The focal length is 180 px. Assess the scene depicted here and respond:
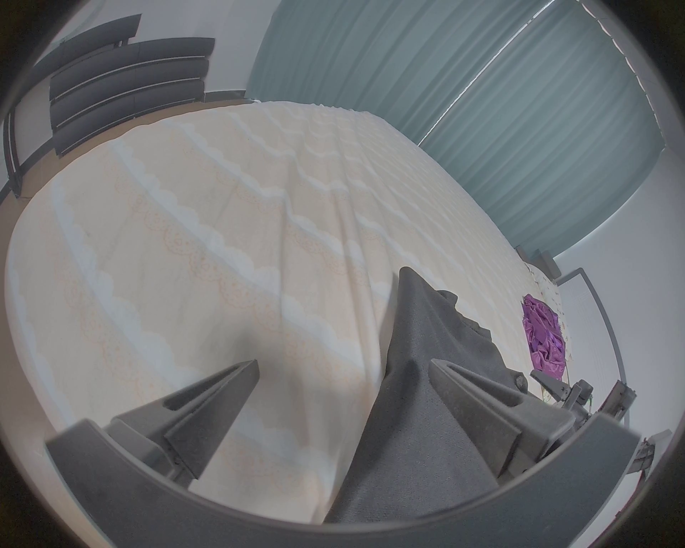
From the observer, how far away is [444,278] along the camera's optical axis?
0.791ft

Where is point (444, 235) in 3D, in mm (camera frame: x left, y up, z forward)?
(-198, 74, 324)

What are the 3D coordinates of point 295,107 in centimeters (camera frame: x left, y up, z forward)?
(10.1, 36.7, 31.6)

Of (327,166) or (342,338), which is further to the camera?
(327,166)

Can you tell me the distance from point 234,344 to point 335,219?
0.144 meters

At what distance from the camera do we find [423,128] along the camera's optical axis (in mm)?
1070

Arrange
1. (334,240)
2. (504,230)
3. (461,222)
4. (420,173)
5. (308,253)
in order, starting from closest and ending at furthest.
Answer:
1. (308,253)
2. (334,240)
3. (461,222)
4. (420,173)
5. (504,230)

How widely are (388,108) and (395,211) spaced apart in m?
1.403

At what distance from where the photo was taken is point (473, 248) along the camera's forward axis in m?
0.398

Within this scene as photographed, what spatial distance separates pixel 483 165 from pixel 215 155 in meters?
1.666

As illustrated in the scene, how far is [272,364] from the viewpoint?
95 millimetres

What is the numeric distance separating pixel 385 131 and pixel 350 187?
696 millimetres

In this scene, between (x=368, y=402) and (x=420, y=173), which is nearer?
(x=368, y=402)

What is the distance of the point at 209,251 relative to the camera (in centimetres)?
10.8

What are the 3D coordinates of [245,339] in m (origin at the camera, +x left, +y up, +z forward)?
(0.055, -0.037, 0.095)

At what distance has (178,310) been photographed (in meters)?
0.082

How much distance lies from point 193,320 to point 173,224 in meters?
0.072

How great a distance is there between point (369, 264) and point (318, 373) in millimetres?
107

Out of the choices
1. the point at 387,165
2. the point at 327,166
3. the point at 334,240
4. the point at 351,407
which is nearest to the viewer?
the point at 351,407

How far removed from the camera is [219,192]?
0.438 feet

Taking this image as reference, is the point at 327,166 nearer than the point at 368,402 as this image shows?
No

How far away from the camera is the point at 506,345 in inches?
10.40

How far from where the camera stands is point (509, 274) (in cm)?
53.9
